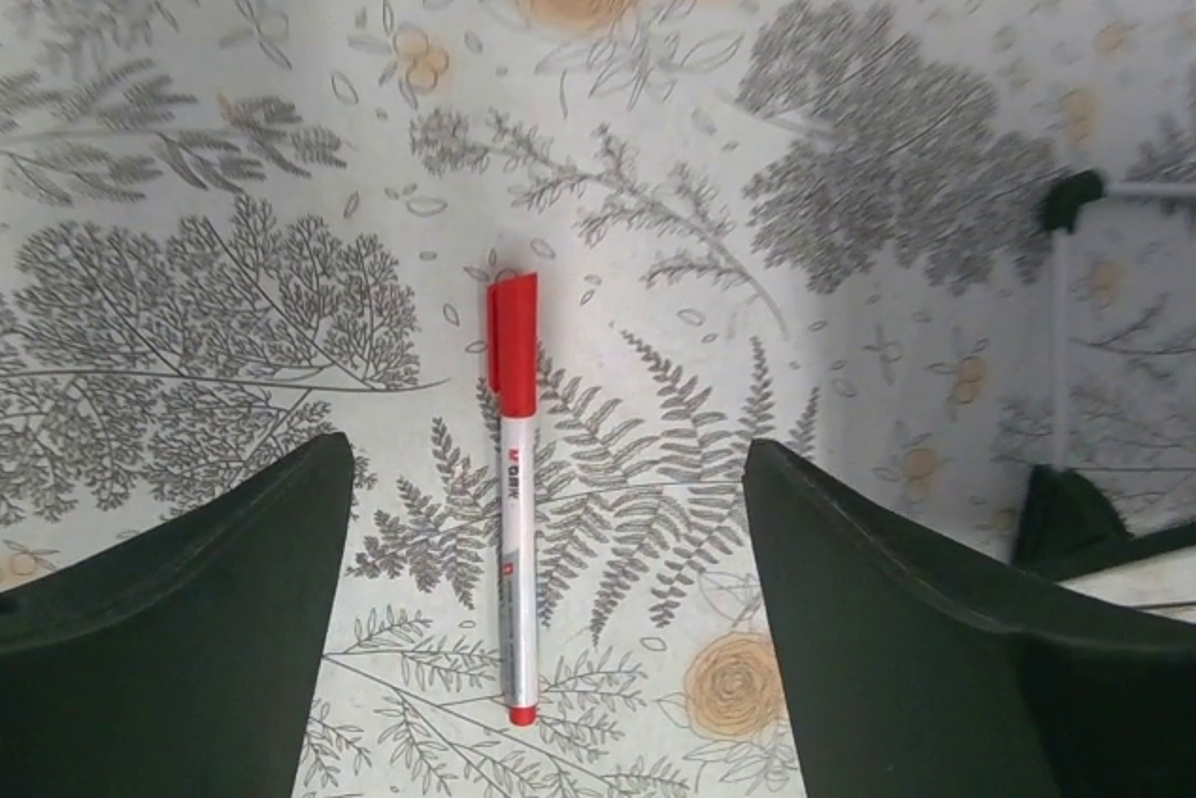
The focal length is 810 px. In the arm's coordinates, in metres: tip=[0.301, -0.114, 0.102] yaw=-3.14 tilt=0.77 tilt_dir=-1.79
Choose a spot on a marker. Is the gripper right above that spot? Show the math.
Marker: pixel (512, 297)
Spot straight below the gripper: (488, 378)
Gap right in the picture ~ 0.006 m
Gap up in the picture ~ 0.025 m
Picture right, in the arm's axes = (cos(yaw), sin(yaw)) = (cos(-3.14), sin(-3.14)) = (-1.000, -0.002)
Picture up, in the arm's axes = (-sin(yaw), cos(yaw)) = (0.002, -1.000)
Move = gap right * picture right + gap up * picture up = 0.006 * (-1.000, -0.002) + 0.025 * (0.002, -1.000) = (-0.006, -0.025) m
Goal = tip + move = (0.301, -0.114) + (-0.006, -0.025) = (0.295, -0.139) m
Distance to move = sqrt((-0.006)**2 + (-0.025)**2) = 0.026 m
Lined up (within 0.02 m)? 0.026 >= 0.02, so no
